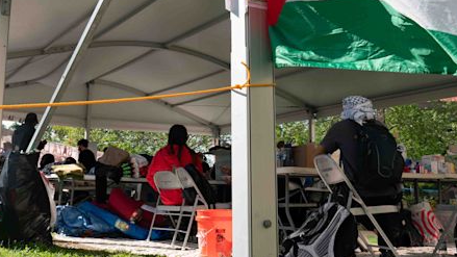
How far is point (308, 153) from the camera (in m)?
6.543
